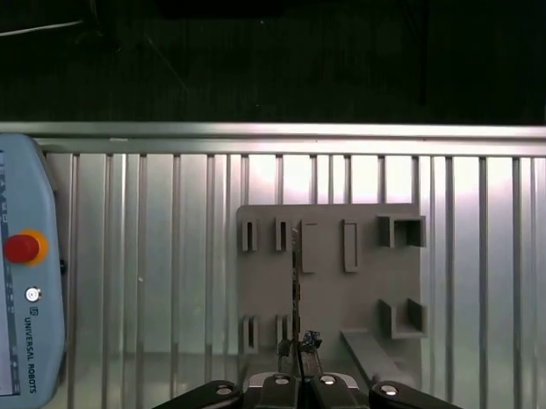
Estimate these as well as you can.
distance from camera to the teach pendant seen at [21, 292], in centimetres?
36.0 centimetres.

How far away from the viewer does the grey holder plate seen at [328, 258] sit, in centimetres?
38.9 centimetres.

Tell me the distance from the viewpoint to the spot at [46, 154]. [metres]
0.400 metres.

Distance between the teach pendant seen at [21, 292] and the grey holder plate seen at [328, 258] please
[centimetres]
32.9 centimetres.

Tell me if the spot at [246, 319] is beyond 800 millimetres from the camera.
Nope.

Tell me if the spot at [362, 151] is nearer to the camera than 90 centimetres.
Yep.

